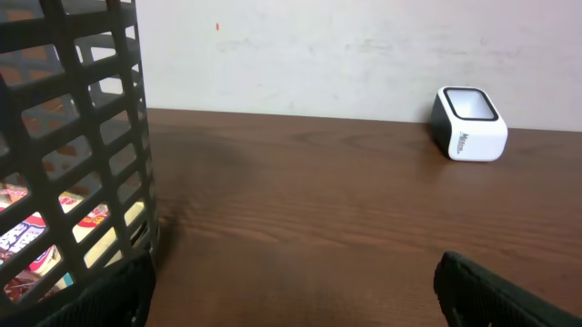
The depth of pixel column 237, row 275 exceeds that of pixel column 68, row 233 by thirteen centimetres.
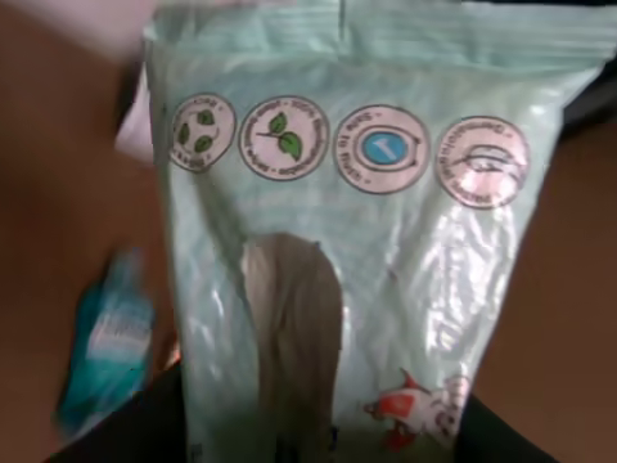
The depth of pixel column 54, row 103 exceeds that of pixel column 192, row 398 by forty-five centimetres.
